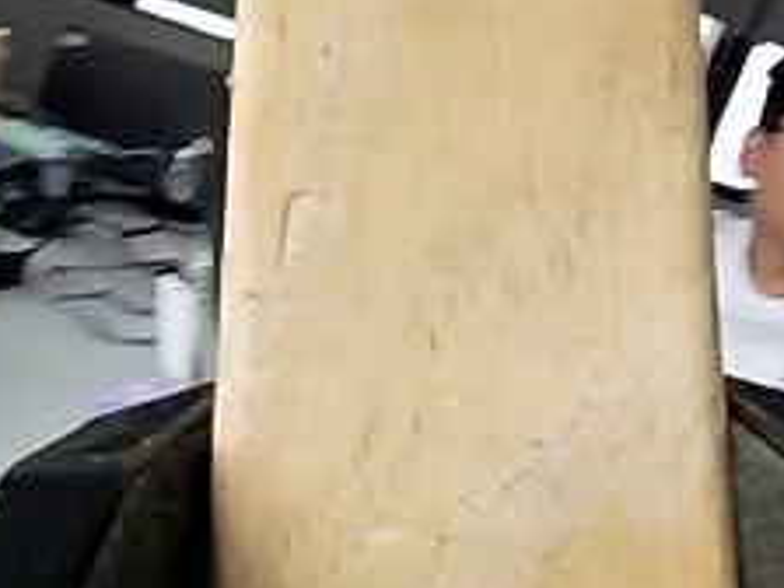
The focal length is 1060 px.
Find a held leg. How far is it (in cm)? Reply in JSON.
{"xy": [470, 54], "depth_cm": 8.8}
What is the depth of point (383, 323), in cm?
8.3
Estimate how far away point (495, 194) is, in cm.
8.5
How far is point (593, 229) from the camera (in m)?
0.085
